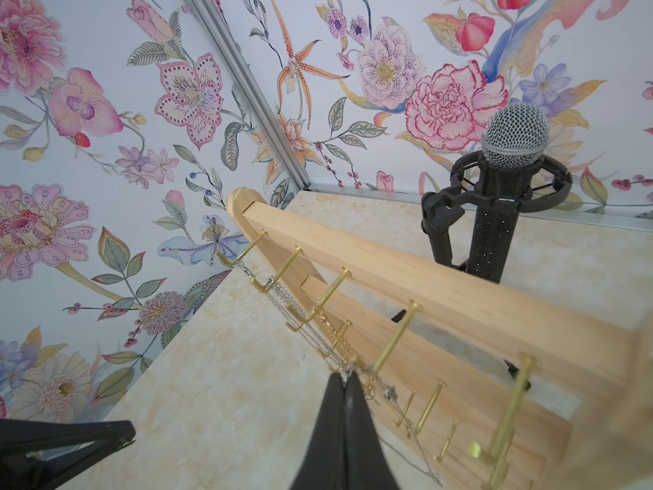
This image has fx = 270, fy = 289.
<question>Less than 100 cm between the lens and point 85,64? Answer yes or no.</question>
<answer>Yes.</answer>
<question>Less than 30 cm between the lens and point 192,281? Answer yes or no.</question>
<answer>No.</answer>
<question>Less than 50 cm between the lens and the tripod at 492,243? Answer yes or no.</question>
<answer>Yes.</answer>
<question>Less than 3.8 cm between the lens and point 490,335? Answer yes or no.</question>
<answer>No.</answer>
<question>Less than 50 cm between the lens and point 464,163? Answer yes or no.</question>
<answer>Yes.</answer>
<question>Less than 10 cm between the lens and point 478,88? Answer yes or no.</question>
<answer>No.</answer>
